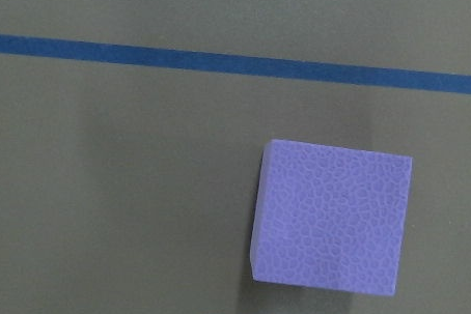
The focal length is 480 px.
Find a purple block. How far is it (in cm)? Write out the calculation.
Pixel: (332, 203)
Edges: (320, 287), (339, 148)
Size in pixels = √((339 − 320)² + (287 − 148)²) = 140 px
Actual size ≈ 6.0 cm
Distance from the camera = focal length × actual size ÷ size in pixels = 480 × 6.0 ÷ 140 = 20.6 cm
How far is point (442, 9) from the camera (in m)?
0.261
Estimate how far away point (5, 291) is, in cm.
26.1
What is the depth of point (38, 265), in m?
0.261
